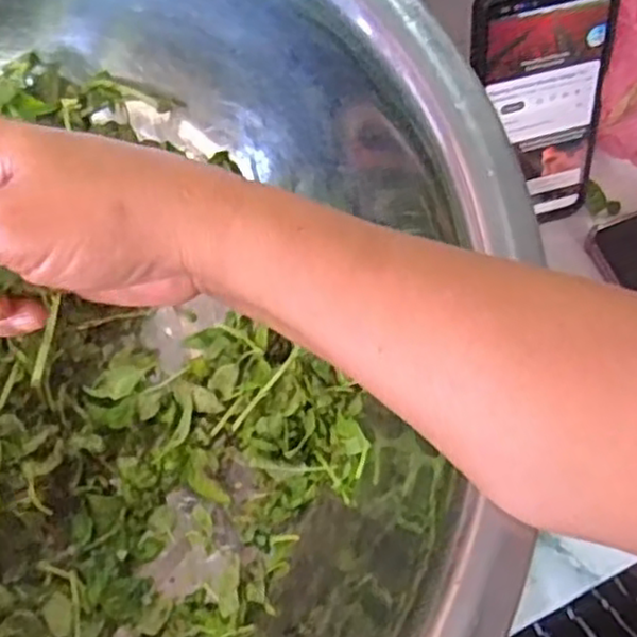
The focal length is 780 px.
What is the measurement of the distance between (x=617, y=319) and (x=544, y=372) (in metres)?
0.032

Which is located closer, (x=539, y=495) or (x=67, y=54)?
(x=539, y=495)

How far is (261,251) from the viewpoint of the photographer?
0.254 metres

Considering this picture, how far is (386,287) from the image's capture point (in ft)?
0.815

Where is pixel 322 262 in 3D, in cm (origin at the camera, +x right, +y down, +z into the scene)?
(0.1, -1.8, 25.3)

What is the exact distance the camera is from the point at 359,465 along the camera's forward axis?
0.419 metres

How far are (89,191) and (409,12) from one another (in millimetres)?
200

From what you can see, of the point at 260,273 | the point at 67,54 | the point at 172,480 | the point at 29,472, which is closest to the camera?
the point at 260,273

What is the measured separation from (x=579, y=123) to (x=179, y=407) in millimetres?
290

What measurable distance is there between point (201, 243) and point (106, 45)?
0.312 meters

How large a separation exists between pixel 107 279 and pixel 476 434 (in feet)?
0.419

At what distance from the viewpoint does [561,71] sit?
42.6 cm

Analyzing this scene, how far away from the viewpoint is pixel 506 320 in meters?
0.240

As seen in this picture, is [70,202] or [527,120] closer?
[70,202]

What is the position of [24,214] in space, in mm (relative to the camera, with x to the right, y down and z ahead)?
(-88, -31, 241)

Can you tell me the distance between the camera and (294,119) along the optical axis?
1.528ft

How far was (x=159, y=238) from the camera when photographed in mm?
253

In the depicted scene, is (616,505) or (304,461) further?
(304,461)

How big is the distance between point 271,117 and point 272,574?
26.5cm

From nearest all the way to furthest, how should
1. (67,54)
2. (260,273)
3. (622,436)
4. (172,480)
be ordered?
(622,436) < (260,273) < (172,480) < (67,54)

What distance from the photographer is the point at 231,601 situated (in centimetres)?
40.6

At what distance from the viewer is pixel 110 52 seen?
0.511 metres

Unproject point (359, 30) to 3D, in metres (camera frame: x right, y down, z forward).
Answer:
(0.021, -0.147, 0.390)
